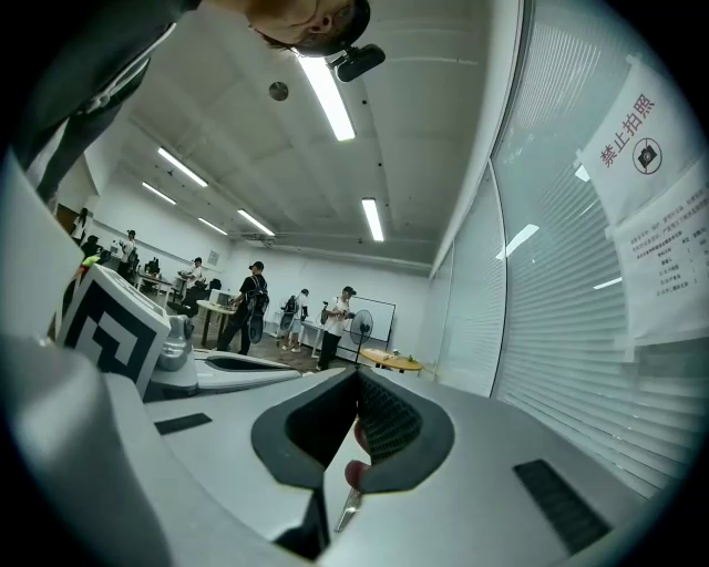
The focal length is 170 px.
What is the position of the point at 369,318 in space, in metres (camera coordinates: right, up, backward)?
(0.277, -0.734, -3.553)

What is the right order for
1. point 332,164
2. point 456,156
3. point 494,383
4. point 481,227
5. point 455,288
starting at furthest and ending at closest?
point 332,164, point 456,156, point 455,288, point 481,227, point 494,383

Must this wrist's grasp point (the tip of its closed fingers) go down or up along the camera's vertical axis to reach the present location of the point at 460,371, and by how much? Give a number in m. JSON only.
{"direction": "down", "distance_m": 0.504}

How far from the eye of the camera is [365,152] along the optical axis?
7.499ft

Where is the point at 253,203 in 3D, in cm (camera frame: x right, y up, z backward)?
(-305.3, 240.1, -420.5)

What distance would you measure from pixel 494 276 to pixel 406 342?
3.306m

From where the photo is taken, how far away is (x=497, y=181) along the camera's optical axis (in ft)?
2.313

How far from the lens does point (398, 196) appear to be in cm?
296.8

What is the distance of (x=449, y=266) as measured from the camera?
1926mm

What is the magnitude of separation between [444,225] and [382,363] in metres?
2.457

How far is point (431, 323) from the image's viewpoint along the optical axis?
2444mm

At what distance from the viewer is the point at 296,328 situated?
12.827 feet

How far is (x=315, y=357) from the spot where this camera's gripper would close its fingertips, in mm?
4381

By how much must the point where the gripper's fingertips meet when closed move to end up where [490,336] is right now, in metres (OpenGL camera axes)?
(0.642, -0.193, -0.548)

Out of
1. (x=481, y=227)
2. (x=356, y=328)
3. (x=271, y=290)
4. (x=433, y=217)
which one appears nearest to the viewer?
(x=481, y=227)

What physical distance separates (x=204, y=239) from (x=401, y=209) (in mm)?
6974

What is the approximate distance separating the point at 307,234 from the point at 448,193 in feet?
11.116

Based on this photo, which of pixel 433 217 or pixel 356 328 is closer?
pixel 433 217

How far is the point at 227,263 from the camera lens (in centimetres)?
605.0

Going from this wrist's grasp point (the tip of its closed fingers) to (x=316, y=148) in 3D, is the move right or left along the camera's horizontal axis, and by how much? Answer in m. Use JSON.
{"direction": "left", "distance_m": 0.677}

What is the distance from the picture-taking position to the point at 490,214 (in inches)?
33.09

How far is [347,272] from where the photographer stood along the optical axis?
4678 millimetres

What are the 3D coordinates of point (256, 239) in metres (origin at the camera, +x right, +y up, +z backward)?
(-3.459, 1.545, -5.190)

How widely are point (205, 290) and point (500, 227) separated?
476.9 centimetres

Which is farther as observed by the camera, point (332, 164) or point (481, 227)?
point (332, 164)

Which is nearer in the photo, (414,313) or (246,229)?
(414,313)

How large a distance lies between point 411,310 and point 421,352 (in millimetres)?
1307
